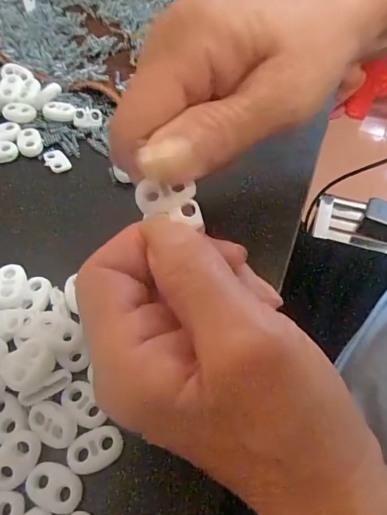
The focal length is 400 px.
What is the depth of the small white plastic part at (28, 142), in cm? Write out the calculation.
Edges: (30, 128), (30, 157)
Actual size ≈ 2.0 cm
Size in the image = 157 - 128 = 29 px
Depth = focal length * actual size / size in the image = 400 * 2.0 / 29 = 27.6 cm
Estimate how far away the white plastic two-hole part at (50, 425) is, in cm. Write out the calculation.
Edges: (32, 406), (70, 444)
Actual size ≈ 2.2 cm
Size in the image = sqrt((70 - 32)^2 + (444 - 406)^2) = 54 px
Depth = focal length * actual size / size in the image = 400 * 2.2 / 54 = 16.3 cm
